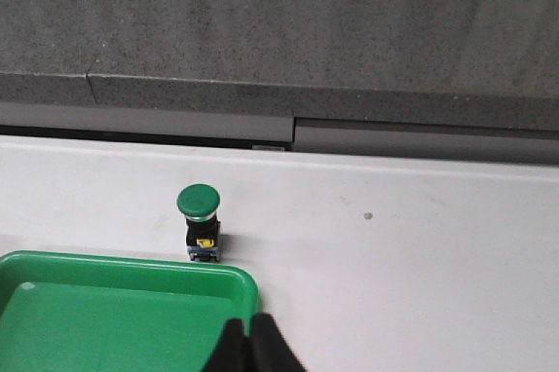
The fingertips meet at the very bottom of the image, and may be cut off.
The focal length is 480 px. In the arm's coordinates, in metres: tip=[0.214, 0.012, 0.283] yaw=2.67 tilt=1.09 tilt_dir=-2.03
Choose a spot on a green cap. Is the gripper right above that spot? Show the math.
Green cap: at (199, 200)
Spot straight below the gripper: below the picture
Error right in the picture ≈ -0.050 m
Error up in the picture ≈ 0.244 m
Picture right, in the arm's axes = (cos(yaw), sin(yaw)) = (cos(2.67), sin(2.67)) = (-0.891, 0.454)
Picture up, in the arm's axes = (-sin(yaw), cos(yaw)) = (-0.454, -0.891)
Move = error right × picture right + error up × picture up = -0.050 × (-0.891, 0.454) + 0.244 × (-0.454, -0.891) = (-0.066, -0.240) m
Goal = tip + move = (0.214, 0.012) + (-0.066, -0.240) = (0.148, -0.228) m
Length of the move = √((-0.066)² + (-0.240)²) = 0.249 m
Lined up (within 0.02 m)? 0.249 ≥ 0.02, so no
